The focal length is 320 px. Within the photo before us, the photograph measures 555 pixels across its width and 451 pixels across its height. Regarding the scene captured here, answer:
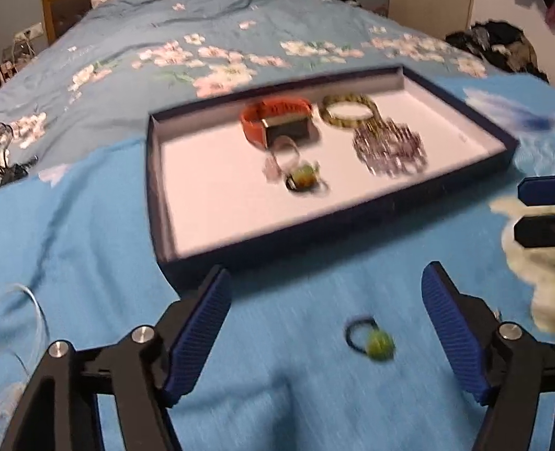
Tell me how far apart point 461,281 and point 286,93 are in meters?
0.25

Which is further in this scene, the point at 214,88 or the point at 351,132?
the point at 214,88

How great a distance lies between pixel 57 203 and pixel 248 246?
7.83 inches

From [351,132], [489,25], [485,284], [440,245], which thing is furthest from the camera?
[489,25]

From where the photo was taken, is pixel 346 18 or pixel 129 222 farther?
pixel 346 18

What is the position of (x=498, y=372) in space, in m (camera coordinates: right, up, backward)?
(0.051, -0.038, -0.059)

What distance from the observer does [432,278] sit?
10.4cm

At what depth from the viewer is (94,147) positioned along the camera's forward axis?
41.9cm

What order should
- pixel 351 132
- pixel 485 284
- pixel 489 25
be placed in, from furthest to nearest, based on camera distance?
pixel 489 25 → pixel 351 132 → pixel 485 284

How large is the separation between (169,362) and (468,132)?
325mm

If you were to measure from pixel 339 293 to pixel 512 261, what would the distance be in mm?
124

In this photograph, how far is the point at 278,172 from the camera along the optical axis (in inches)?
9.91

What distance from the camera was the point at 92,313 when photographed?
0.18 metres

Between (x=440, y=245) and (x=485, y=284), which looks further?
(x=440, y=245)

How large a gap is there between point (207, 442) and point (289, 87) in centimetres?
31.5

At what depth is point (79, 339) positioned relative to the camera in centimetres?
16.4

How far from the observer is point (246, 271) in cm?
19.6

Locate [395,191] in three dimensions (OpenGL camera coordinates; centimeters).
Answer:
(7.4, 2.1, -19.3)

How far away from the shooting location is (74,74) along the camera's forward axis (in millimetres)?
707

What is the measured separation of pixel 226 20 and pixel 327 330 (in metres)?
1.24

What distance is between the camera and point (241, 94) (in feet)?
1.00

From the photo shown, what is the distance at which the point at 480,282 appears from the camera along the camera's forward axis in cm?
17.1

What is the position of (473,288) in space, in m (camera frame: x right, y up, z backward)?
(0.117, -0.042, -0.169)
